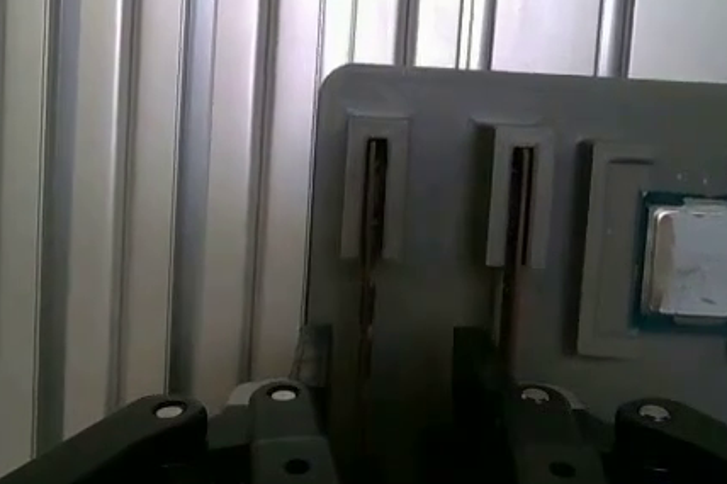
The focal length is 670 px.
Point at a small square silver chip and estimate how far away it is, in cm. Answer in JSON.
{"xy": [705, 262], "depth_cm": 17.5}
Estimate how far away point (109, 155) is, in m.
0.20
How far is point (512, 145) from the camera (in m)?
0.17
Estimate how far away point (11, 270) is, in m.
0.20
